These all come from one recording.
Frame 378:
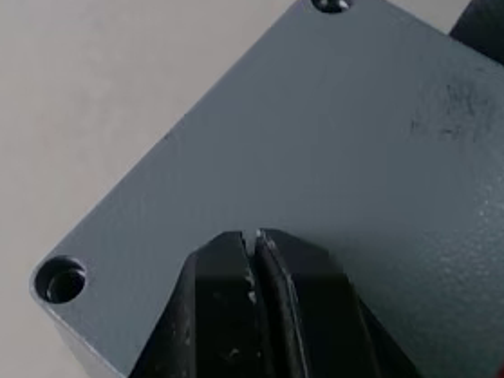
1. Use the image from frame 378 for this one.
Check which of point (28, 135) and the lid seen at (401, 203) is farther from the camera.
Point (28, 135)
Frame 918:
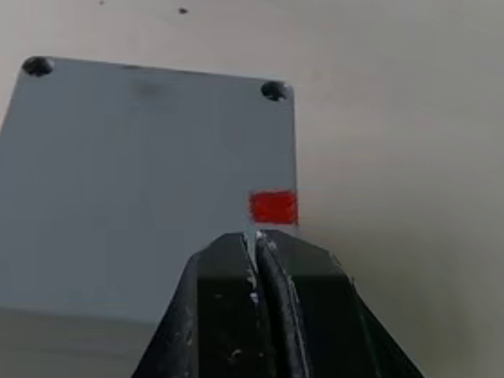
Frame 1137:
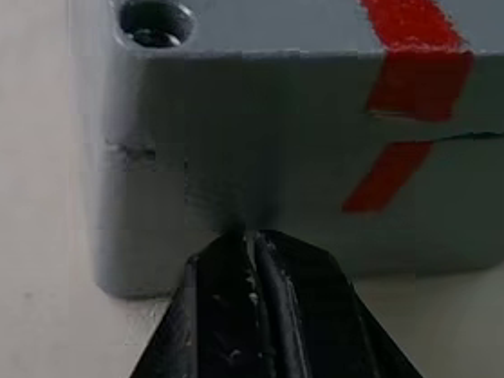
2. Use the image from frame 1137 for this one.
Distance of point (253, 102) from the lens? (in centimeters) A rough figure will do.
8 cm
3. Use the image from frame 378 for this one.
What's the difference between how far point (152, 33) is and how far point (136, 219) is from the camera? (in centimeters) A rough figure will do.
9 cm
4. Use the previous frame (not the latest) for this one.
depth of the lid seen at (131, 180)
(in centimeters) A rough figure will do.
16 cm
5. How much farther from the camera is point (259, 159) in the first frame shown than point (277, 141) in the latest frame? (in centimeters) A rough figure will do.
3 cm
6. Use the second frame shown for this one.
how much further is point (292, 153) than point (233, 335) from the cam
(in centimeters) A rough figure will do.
10 cm
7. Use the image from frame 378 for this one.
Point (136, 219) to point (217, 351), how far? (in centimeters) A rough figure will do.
5 cm
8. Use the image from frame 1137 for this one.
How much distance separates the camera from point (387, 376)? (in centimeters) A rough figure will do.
7 cm
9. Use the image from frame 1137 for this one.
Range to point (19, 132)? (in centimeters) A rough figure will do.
13 cm
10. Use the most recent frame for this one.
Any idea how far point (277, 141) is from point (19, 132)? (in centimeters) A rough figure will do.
6 cm
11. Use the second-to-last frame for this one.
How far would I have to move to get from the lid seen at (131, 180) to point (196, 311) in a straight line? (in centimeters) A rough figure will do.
9 cm
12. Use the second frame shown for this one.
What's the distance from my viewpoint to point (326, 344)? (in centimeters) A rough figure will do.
7 cm
